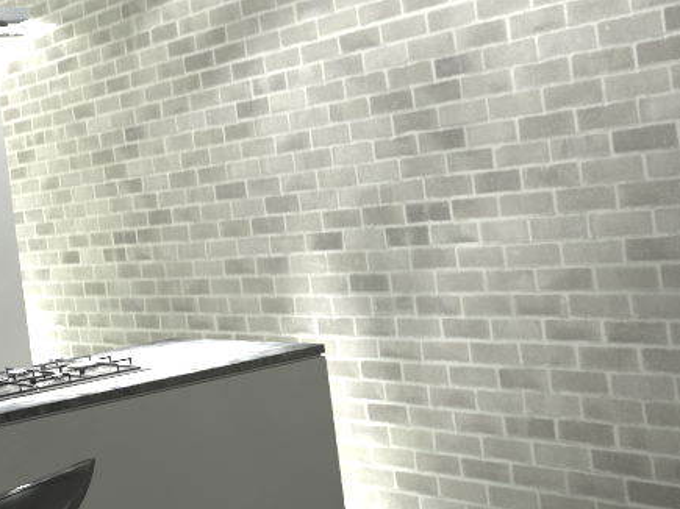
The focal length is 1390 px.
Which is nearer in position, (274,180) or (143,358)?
(143,358)

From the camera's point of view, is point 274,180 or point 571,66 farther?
point 274,180

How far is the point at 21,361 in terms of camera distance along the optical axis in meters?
5.58

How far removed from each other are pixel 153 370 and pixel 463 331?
1.53 metres

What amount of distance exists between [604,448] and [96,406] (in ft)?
6.00

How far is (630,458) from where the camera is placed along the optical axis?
4.59 m

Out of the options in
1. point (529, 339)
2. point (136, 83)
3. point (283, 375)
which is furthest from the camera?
point (136, 83)

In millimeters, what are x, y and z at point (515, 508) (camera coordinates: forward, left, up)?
(5065, -626, -909)

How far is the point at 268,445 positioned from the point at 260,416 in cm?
9

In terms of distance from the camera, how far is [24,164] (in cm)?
805

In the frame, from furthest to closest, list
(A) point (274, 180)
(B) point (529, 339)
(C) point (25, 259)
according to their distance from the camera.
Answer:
(C) point (25, 259) > (A) point (274, 180) > (B) point (529, 339)

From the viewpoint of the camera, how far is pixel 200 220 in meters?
6.54

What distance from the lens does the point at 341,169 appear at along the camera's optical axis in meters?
5.61

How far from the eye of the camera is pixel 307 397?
13.4ft

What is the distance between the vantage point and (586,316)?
465 centimetres

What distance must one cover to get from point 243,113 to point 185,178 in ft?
2.06

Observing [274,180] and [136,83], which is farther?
[136,83]

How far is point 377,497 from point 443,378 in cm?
72

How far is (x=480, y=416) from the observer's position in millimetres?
5144

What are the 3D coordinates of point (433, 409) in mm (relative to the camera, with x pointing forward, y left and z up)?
(5354, -356, -591)

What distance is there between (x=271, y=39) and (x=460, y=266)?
1.43m

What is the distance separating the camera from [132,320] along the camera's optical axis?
23.7ft

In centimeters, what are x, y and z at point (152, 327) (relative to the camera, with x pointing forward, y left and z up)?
(706, 96, -37)
